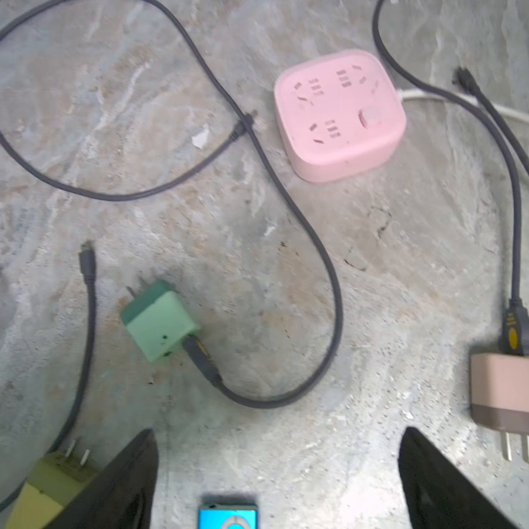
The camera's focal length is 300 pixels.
If I exchange the positions of the green adapter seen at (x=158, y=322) and the plug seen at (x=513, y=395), which way does the green adapter travel in this photo, left or right? Right
Would a rightward sideways sweep of the gripper, in the camera's view, be the direction that could clip the green adapter? No
